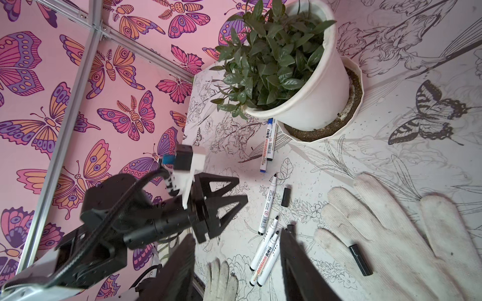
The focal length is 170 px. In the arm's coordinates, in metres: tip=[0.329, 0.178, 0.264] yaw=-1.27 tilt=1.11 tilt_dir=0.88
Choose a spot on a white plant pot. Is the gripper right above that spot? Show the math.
White plant pot: at (312, 109)
Spot straight below the gripper: (357, 227)
Error right in the picture ~ -0.001 m
Error up in the picture ~ 0.154 m
Picture right, in the arm's axes = (cos(yaw), sin(yaw)) = (cos(-1.27), sin(-1.27)) = (0.296, -0.955)
Picture up, in the arm's axes = (-sin(yaw), cos(yaw)) = (0.955, 0.296)
Move = error right * picture right + error up * picture up = -0.001 * (0.296, -0.955) + 0.154 * (0.955, 0.296) = (0.147, 0.047) m
New position = tip + move = (0.329, 0.178) + (0.147, 0.047) = (0.476, 0.225) m
Length of the move = sqrt(0.147**2 + 0.047**2) = 0.154 m
Lined up (within 0.02 m)? 0.154 >= 0.02, so no
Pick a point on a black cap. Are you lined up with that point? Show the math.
Black cap: at (285, 201)
Spot straight below the gripper: (357, 227)
Error right in the picture ~ -0.111 m
Error up in the picture ~ 0.042 m
Picture right, in the arm's axes = (cos(yaw), sin(yaw)) = (cos(-1.27), sin(-1.27)) = (0.296, -0.955)
Picture up, in the arm's axes = (-sin(yaw), cos(yaw)) = (0.955, 0.296)
Move = error right * picture right + error up * picture up = -0.111 * (0.296, -0.955) + 0.042 * (0.955, 0.296) = (0.007, 0.118) m
New position = tip + move = (0.329, 0.178) + (0.007, 0.118) = (0.336, 0.296) m
Length of the move = sqrt(0.007**2 + 0.118**2) = 0.118 m
Lined up (within 0.02 m)? 0.118 >= 0.02, so no
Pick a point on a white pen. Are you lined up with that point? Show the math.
White pen: at (272, 188)
Spot straight below the gripper: (357, 227)
Error right in the picture ~ -0.139 m
Error up in the picture ~ 0.068 m
Picture right, in the arm's axes = (cos(yaw), sin(yaw)) = (cos(-1.27), sin(-1.27)) = (0.296, -0.955)
Picture up, in the arm's axes = (-sin(yaw), cos(yaw)) = (0.955, 0.296)
Move = error right * picture right + error up * picture up = -0.139 * (0.296, -0.955) + 0.068 * (0.955, 0.296) = (0.024, 0.153) m
New position = tip + move = (0.329, 0.178) + (0.024, 0.153) = (0.353, 0.331) m
Length of the move = sqrt(0.024**2 + 0.153**2) = 0.155 m
Lined up (within 0.02 m)? 0.155 >= 0.02, so no
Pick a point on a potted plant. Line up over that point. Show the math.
Potted plant: at (287, 79)
Spot straight below the gripper: (357, 227)
Error right in the picture ~ -0.001 m
Error up in the picture ~ 0.165 m
Picture right, in the arm's axes = (cos(yaw), sin(yaw)) = (cos(-1.27), sin(-1.27)) = (0.296, -0.955)
Picture up, in the arm's axes = (-sin(yaw), cos(yaw)) = (0.955, 0.296)
Move = error right * picture right + error up * picture up = -0.001 * (0.296, -0.955) + 0.165 * (0.955, 0.296) = (0.157, 0.050) m
New position = tip + move = (0.329, 0.178) + (0.157, 0.050) = (0.486, 0.228) m
Length of the move = sqrt(0.157**2 + 0.050**2) = 0.165 m
Lined up to begin with (within 0.02 m)? 0.165 >= 0.02, so no
